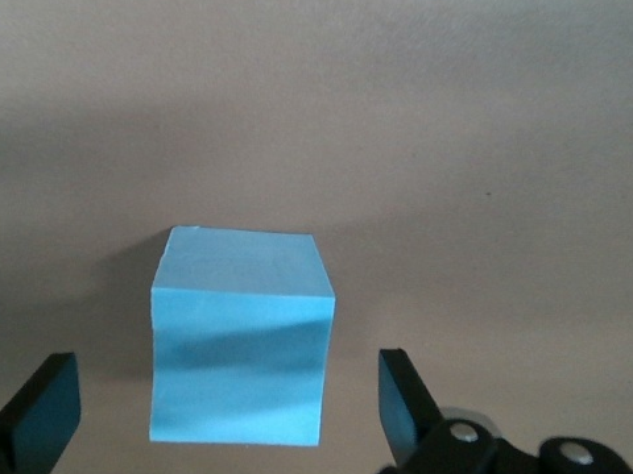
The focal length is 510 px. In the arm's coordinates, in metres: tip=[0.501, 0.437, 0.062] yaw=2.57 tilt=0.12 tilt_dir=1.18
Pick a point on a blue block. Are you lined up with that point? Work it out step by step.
Blue block: pixel (240, 336)
Where the gripper would land: (229, 357)
Error right in the picture ≈ 0.005 m
Error up in the picture ≈ 0.008 m
Picture right, in the arm's axes = (cos(yaw), sin(yaw)) = (cos(2.57), sin(2.57)) = (-0.841, 0.541)
Picture up, in the arm's axes = (-sin(yaw), cos(yaw)) = (-0.541, -0.841)
Move = error right · picture right + error up · picture up = 0.005 · (-0.841, 0.541) + 0.008 · (-0.541, -0.841) = (-0.009, -0.004) m
Target = tip + move = (0.501, 0.437) + (-0.009, -0.004) = (0.492, 0.433) m
Distance to move = √((-0.009)² + (-0.004)²) = 0.010 m
Lined up (within 0.02 m)? 0.010 < 0.02, so yes
